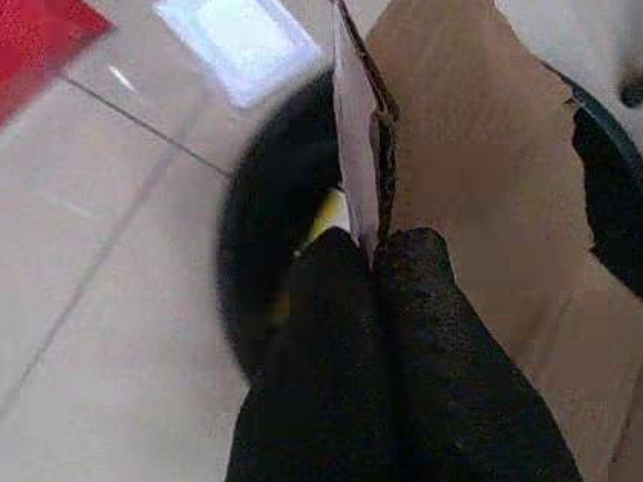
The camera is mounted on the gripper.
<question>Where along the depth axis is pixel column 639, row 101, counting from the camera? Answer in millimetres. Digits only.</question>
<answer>559</answer>
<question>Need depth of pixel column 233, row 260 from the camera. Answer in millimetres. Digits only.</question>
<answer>355</answer>
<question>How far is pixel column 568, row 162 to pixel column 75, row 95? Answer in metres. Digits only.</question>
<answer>0.543</answer>
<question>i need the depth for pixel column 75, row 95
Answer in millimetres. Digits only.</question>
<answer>604</answer>
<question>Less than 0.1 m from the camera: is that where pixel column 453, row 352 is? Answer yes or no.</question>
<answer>yes</answer>
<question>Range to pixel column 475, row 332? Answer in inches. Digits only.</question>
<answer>2.7</answer>
